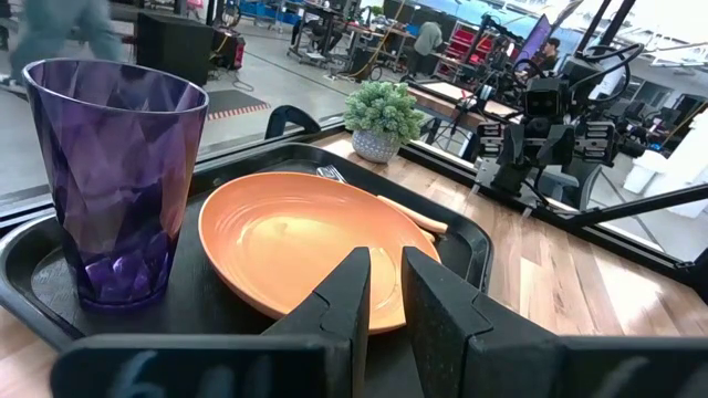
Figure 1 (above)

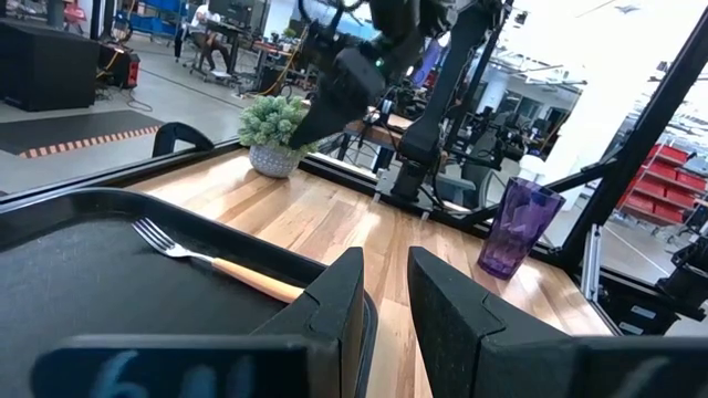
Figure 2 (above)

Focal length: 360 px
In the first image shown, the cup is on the left.
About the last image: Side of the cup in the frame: right.
